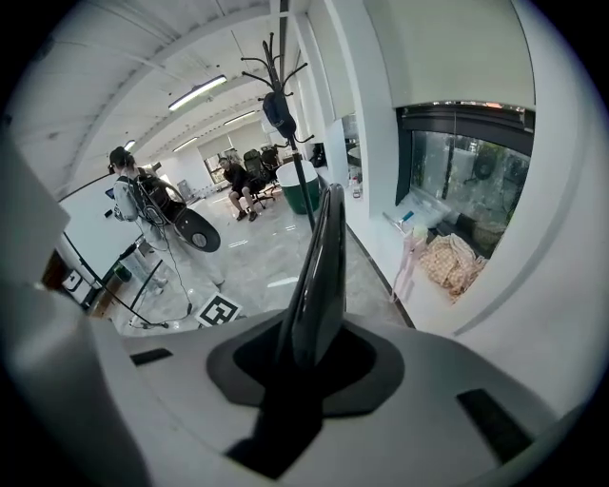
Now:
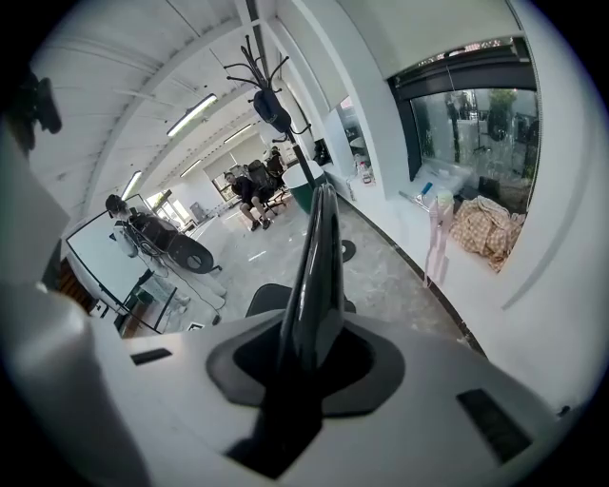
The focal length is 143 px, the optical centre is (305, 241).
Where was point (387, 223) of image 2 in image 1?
[367, 238]
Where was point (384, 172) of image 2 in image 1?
[373, 192]
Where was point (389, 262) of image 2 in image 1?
[363, 274]
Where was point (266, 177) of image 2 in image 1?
[260, 168]
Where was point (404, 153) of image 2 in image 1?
[395, 178]
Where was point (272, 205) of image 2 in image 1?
[261, 198]
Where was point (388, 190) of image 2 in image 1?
[373, 209]
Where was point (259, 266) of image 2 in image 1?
[240, 258]
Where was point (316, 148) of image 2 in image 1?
[314, 150]
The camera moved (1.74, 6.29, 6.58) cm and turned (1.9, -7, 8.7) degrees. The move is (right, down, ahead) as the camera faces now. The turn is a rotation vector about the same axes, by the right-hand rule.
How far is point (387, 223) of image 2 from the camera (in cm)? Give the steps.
In image 1: (367, 238)
Lens distortion: too large to triangulate
Depth by eye ~ 103.1 cm
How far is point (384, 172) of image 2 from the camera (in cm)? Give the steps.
In image 1: (373, 192)
Lens distortion: too large to triangulate
Depth by eye ~ 79.6 cm
